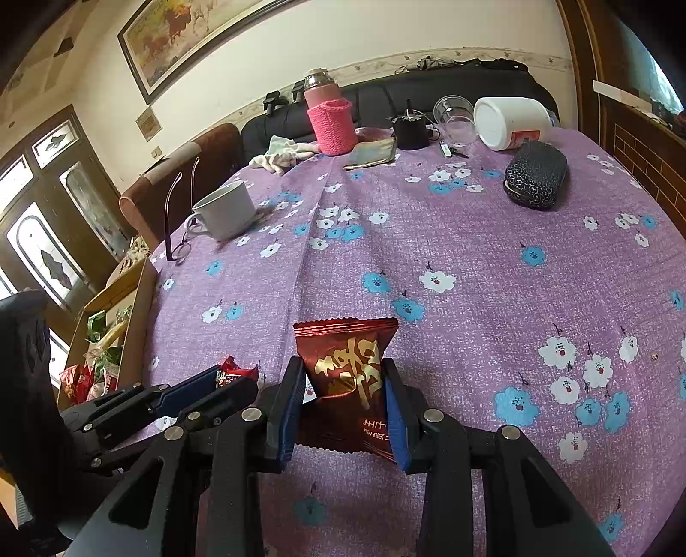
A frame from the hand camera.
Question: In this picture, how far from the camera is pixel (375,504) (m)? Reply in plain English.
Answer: Measured from the camera, pixel (375,504) is 0.106 metres away.

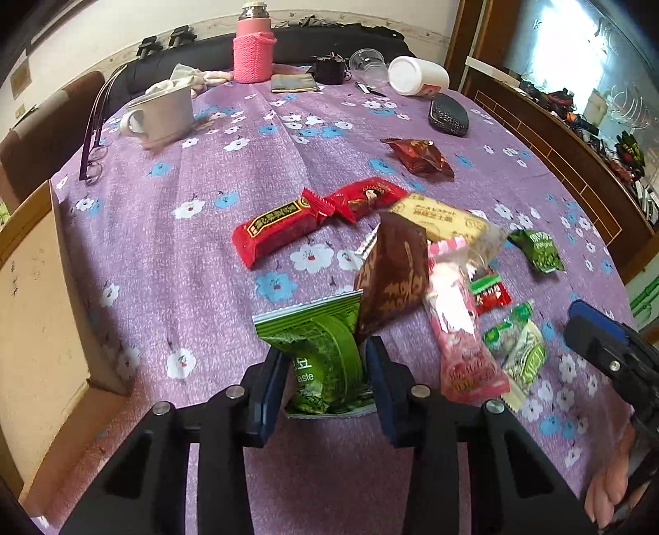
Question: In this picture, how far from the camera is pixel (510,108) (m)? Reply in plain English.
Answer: Measured from the camera, pixel (510,108) is 0.721 metres away.

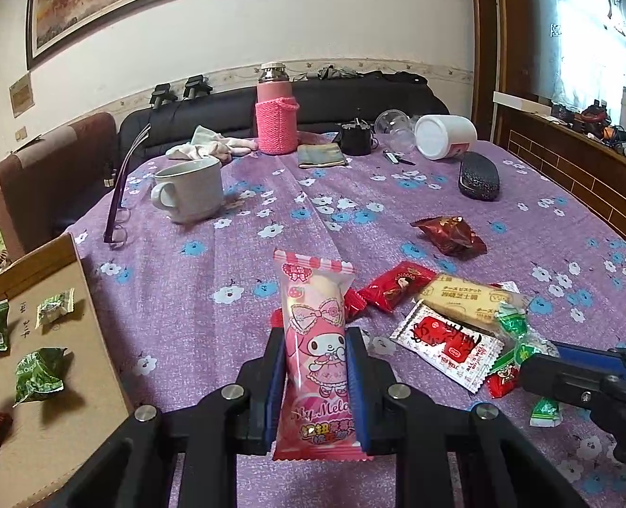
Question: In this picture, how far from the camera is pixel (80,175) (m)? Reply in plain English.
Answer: Measured from the camera, pixel (80,175) is 1.145 metres away.

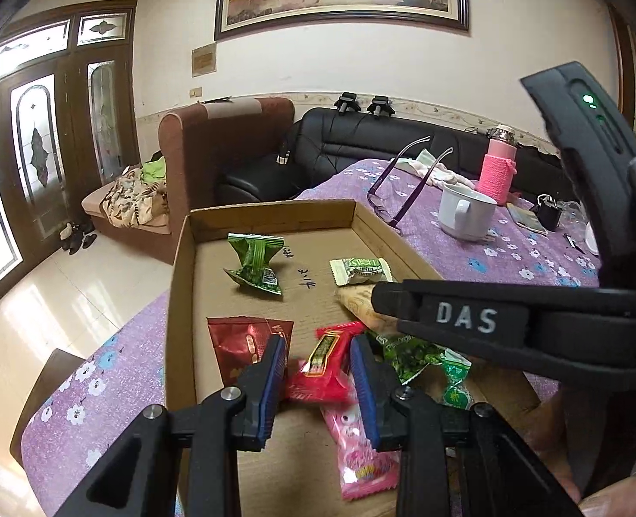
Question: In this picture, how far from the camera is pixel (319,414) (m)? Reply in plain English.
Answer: Measured from the camera, pixel (319,414) is 0.142 metres away.

